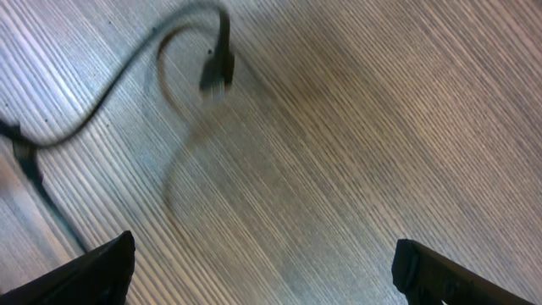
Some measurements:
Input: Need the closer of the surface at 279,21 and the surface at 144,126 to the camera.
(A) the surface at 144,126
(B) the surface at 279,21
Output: (B)
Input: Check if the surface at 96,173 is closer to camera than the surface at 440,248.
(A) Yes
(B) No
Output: (B)
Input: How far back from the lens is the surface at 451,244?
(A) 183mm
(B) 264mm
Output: (A)
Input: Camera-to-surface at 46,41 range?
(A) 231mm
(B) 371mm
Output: (A)
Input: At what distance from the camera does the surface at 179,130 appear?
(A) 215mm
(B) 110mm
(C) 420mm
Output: (A)
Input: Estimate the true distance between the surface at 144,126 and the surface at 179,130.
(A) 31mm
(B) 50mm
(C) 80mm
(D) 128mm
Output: (A)
